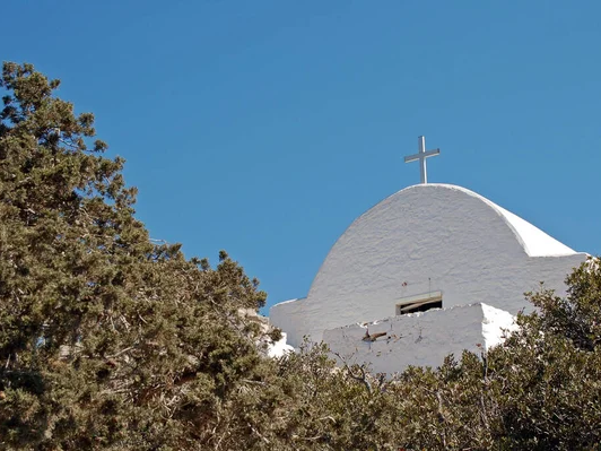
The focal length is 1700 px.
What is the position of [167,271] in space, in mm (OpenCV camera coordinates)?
(-1642, 573, 21051)

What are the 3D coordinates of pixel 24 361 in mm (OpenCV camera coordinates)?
(-2437, 1196, 15022)

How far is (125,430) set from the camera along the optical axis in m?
15.5

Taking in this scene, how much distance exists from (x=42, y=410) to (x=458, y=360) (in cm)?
1461

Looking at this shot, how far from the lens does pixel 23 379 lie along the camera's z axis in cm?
1465

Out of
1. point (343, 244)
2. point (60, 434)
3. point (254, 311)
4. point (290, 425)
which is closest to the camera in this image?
point (60, 434)

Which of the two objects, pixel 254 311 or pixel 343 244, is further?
pixel 343 244

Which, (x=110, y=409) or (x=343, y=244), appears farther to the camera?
(x=343, y=244)

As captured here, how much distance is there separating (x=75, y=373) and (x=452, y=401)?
17.9ft

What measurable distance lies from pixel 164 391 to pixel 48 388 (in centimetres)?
311

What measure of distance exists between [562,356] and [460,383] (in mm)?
2162

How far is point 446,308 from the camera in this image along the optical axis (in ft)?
105

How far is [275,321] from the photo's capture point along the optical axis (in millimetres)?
38345

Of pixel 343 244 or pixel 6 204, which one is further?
pixel 343 244

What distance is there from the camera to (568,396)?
621 inches

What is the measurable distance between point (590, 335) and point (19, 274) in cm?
700

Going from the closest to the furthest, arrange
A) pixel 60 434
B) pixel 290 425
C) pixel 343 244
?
pixel 60 434
pixel 290 425
pixel 343 244

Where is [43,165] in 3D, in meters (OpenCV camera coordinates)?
(-2.66, -0.62, 17.63)

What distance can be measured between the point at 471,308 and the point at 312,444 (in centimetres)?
1131

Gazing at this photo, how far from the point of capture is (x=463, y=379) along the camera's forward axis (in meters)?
19.8

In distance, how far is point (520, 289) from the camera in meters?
32.4

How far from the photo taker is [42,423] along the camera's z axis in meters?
14.3

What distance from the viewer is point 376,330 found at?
30700 millimetres
